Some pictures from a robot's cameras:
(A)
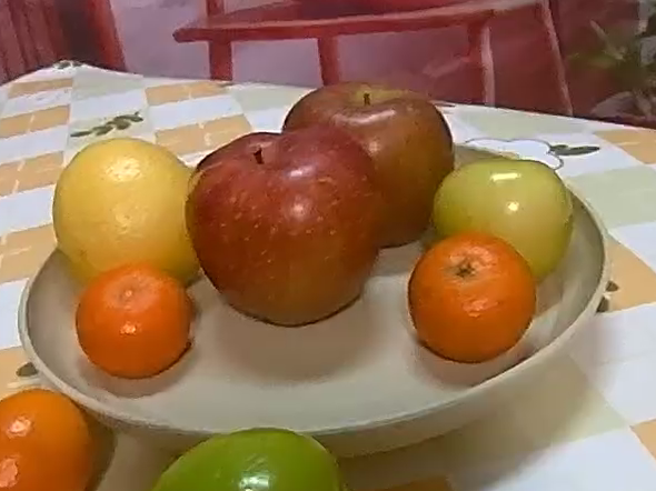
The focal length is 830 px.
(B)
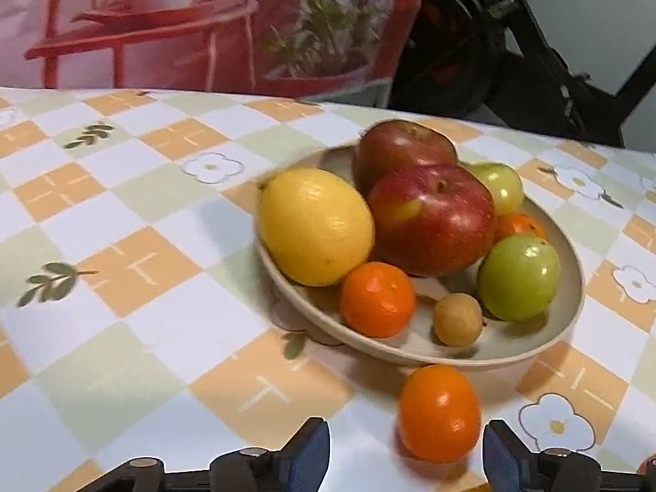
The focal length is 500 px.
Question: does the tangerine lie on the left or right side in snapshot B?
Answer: Right.

